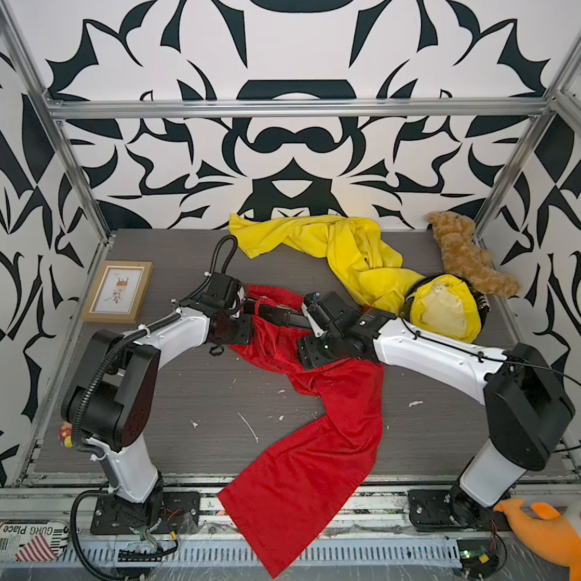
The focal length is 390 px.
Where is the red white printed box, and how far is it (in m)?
(0, 541), 0.697 m
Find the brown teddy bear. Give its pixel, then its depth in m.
(462, 255), 1.069 m
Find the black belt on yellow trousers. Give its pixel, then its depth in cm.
(483, 305), 102.7 cm
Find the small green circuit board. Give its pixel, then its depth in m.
(479, 558), 0.718 m
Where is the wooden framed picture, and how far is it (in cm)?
(120, 291), 106.6 cm
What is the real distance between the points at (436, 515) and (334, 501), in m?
0.193
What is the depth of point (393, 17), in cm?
80.3
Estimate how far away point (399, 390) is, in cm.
89.4
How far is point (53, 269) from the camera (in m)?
1.003
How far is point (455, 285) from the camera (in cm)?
104.7
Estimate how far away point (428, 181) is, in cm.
113.3
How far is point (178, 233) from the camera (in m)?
1.238
